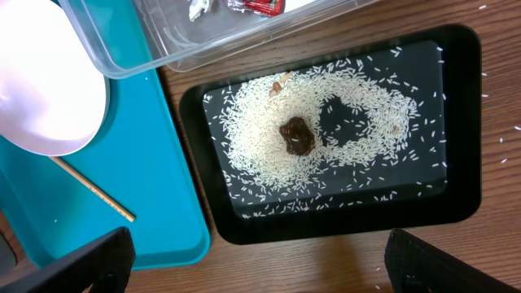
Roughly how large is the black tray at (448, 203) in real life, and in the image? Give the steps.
True span ≈ 28.9 cm
Opposite edges: (202, 182), (480, 116)
Span in the image = √((480 - 202)² + (182 - 116)²) = 286 px
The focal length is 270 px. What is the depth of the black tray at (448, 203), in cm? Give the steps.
Distance = focal length · true span / span in the image = 270 · 28.9 / 286 = 27.3 cm
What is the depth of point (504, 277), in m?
0.308
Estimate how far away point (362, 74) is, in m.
0.263
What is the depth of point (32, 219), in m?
0.396
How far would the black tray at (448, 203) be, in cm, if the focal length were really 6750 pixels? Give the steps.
Distance = focal length · true span / span in the image = 6750 · 28.9 / 286 = 682.1 cm
